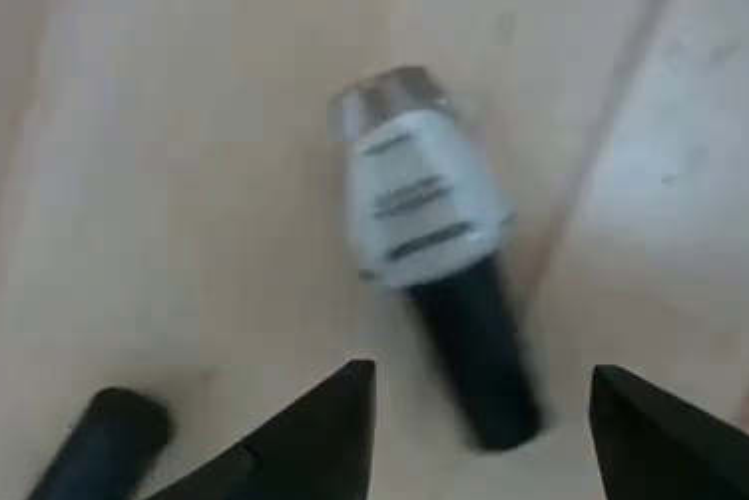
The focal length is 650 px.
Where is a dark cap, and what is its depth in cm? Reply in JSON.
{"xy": [104, 441], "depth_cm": 11.1}
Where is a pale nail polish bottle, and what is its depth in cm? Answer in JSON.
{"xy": [419, 188], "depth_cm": 9.8}
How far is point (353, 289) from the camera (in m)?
0.11
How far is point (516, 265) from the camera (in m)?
0.11
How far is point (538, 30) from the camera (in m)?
0.10
